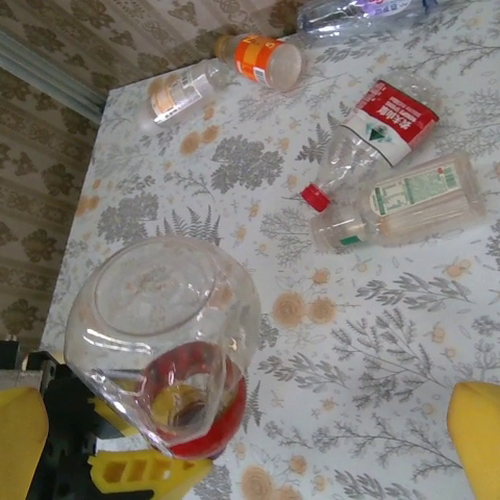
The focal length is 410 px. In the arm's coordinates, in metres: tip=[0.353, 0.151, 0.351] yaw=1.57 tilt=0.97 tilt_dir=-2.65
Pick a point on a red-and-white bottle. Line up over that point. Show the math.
Red-and-white bottle: pixel (381, 124)
Going straight down, the gripper lands at: (464, 402)
Gap right in the image ≈ -0.018 m
Gap up in the image ≈ 0.275 m
Image right, in the arm's axes = (cos(yaw), sin(yaw)) = (cos(1.57), sin(1.57)) = (0.001, 1.000)
Image up, in the arm's axes = (-sin(yaw), cos(yaw)) = (-1.000, 0.001)
Move = gap right * image right + gap up * image up = -0.018 * (0.001, 1.000) + 0.275 * (-1.000, 0.001) = (-0.275, -0.018) m
New position = tip + move = (0.353, 0.151) + (-0.275, -0.018) = (0.078, 0.133) m
Distance to move = sqrt((-0.275)^2 + (-0.018)^2) = 0.276 m
Lined up to begin with (within 0.02 m)? 0.276 >= 0.02, so no
